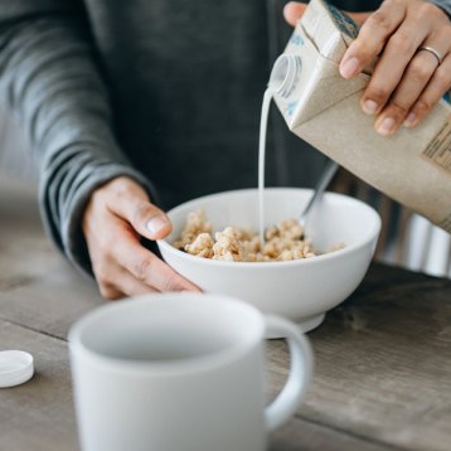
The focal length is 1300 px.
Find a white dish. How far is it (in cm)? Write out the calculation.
Position in the image: (291, 276)
Edge pixels: (158, 243), (372, 256)
Apparent size = √((372 − 158)² + (256 − 243)²) = 214 px
Physical size ≈ 13.6 cm
Distance from the camera = focal length × physical size ÷ apparent size = 1300 × 13.6 ÷ 214 = 82.6 cm
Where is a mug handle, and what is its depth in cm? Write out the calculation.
Position in the image: (295, 374)
Edge pixels: (281, 425), (292, 323)
Apparent size = √((292 − 281)² + (425 − 323)²) = 103 px
Physical size ≈ 5.5 cm
Distance from the camera = focal length × physical size ÷ apparent size = 1300 × 5.5 ÷ 103 = 69.4 cm
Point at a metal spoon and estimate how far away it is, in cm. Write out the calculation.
Position in the image: (319, 190)
Edge pixels: (301, 227), (334, 161)
Apparent size = √((334 − 301)² + (227 − 161)²) = 74 px
Physical size ≈ 5.2 cm
Distance from the camera = focal length × physical size ÷ apparent size = 1300 × 5.2 ÷ 74 = 91.4 cm
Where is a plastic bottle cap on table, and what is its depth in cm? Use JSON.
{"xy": [6, 368], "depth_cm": 80.1}
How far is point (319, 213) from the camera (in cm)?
93.3
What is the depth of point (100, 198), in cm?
93.0
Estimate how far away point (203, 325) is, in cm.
68.3
